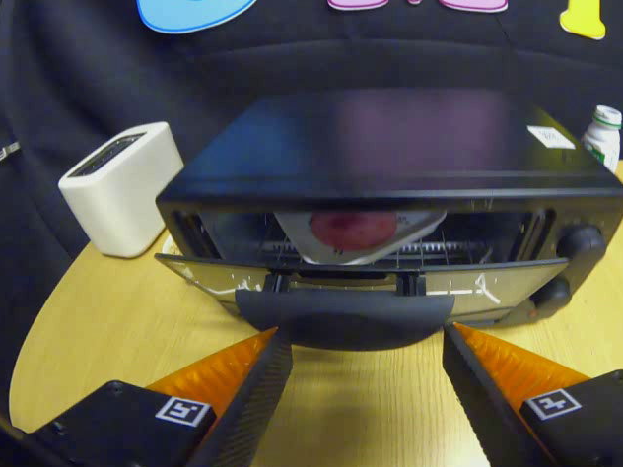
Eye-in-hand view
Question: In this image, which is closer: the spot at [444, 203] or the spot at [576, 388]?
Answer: The spot at [576, 388]

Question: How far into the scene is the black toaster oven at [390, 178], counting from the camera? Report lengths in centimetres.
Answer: Approx. 18 centimeters

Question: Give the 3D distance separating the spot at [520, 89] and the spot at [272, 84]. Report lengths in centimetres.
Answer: Approx. 57 centimeters

